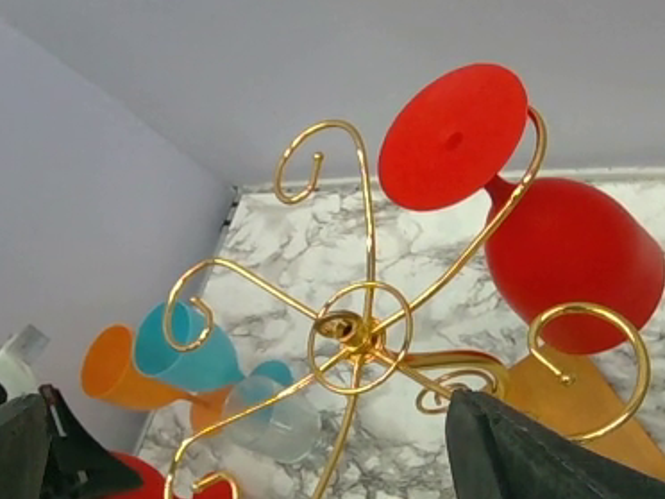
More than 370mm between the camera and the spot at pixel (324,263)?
Yes
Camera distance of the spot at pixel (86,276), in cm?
Roughly 87.3cm
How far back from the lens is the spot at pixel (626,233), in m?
Roughly 0.377m
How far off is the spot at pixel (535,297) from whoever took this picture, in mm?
Roughly 371mm
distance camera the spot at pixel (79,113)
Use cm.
Roughly 86.4cm
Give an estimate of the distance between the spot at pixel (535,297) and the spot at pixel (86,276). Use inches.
Roughly 25.7in
